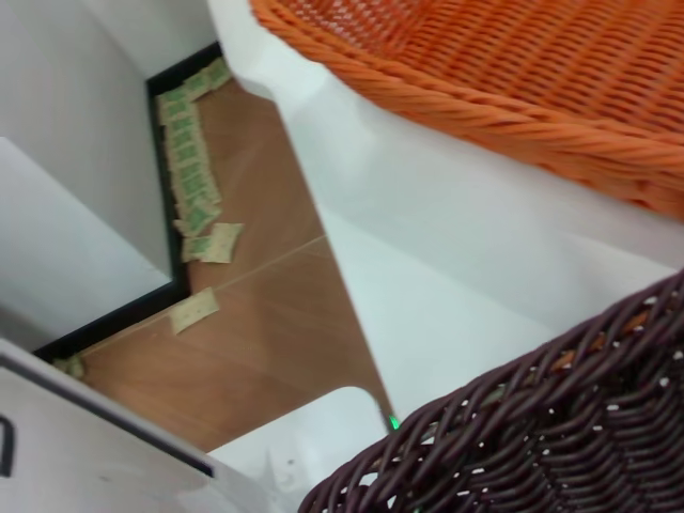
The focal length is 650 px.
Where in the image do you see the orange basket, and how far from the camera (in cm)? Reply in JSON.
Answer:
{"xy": [513, 75], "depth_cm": 36.0}

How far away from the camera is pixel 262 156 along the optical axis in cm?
161.2

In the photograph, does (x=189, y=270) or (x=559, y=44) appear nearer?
(x=559, y=44)

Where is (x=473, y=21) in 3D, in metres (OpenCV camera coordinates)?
(0.076, -0.144, 0.397)

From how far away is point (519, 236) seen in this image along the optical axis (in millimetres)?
315

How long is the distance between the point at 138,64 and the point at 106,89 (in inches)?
12.57

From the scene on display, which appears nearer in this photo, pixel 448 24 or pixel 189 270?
pixel 448 24

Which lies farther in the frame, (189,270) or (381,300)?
(189,270)

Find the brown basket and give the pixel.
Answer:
[534, 438]

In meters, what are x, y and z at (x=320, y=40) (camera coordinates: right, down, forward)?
(-0.014, -0.105, 0.312)

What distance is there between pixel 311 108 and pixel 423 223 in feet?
0.438

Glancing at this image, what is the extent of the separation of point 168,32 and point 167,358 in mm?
1015

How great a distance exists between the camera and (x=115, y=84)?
1.721 meters

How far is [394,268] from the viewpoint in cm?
33.2

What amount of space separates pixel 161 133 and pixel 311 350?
903mm

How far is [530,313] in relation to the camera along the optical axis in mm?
291

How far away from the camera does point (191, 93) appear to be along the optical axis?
187.9cm

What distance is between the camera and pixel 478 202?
335mm

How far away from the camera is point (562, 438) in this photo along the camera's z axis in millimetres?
205
